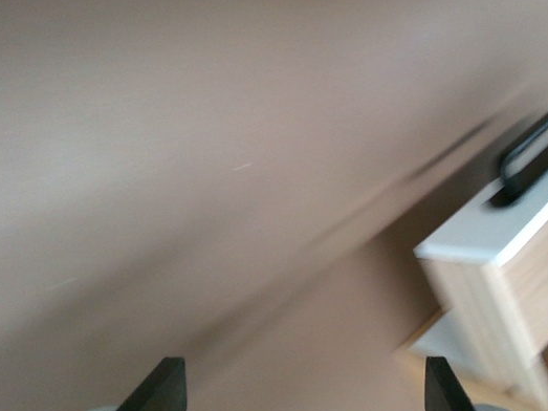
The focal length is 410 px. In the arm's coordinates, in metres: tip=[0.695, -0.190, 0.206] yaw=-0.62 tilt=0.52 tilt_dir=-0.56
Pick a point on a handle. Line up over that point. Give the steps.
Handle: pixel (511, 181)
Spot straight below the gripper: (197, 273)
Gap right in the image ≈ 0.234 m
Gap up in the image ≈ 0.074 m
Image right, in the arm's axes = (cos(yaw), sin(yaw)) = (cos(-0.62), sin(-0.62)) = (0.814, -0.581)
Image up, in the arm's axes = (-sin(yaw), cos(yaw)) = (0.581, 0.814)
Move = gap right * image right + gap up * image up = 0.234 * (0.814, -0.581) + 0.074 * (0.581, 0.814) = (0.233, -0.076) m
Goal = tip + move = (0.695, -0.190) + (0.233, -0.076) = (0.928, -0.266) m
Distance to move = sqrt(0.233^2 + (-0.076)^2) = 0.245 m
Lined up already (within 0.02 m)? 0.245 >= 0.02, so no
